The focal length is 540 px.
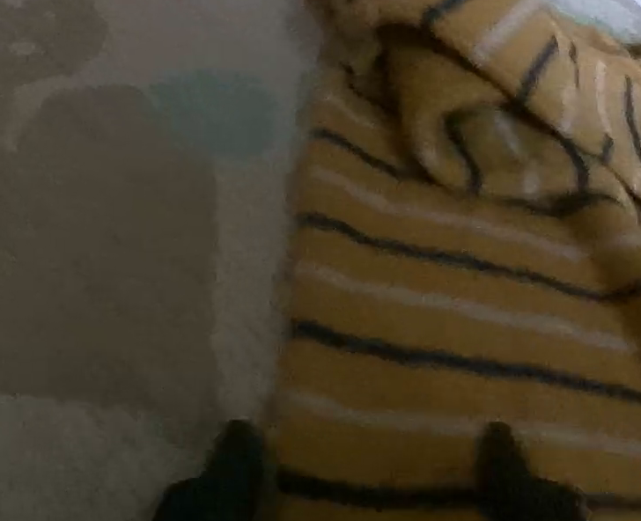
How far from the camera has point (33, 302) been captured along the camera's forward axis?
129 millimetres

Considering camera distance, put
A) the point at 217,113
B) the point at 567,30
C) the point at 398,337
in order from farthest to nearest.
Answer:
the point at 567,30
the point at 217,113
the point at 398,337

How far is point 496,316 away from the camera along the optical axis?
0.514 feet

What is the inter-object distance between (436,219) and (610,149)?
9.1 cm

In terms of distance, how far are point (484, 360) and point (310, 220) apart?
0.216ft

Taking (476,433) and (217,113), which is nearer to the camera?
(476,433)

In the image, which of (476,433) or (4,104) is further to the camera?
(4,104)

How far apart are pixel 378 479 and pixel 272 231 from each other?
0.083 m

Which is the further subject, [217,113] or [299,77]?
[299,77]

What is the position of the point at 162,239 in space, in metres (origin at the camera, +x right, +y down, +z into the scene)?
(-0.046, -0.006, 0.154)

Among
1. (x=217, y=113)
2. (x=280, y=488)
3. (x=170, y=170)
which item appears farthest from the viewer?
(x=217, y=113)

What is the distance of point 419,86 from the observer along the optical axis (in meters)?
0.196

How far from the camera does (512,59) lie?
0.626 feet

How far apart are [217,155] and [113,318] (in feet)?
0.239

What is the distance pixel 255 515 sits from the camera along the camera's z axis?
10.8 centimetres

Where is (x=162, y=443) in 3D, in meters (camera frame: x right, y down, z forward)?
(-0.037, 0.042, 0.116)

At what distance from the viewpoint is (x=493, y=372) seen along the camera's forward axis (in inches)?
5.61

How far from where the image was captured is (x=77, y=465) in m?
0.107

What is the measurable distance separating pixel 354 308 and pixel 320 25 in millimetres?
179

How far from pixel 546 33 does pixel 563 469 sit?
0.572 feet

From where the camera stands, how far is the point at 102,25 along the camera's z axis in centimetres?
21.7

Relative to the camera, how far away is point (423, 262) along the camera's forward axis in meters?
0.164

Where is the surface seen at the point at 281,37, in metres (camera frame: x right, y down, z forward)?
(-0.020, -0.107, 0.245)
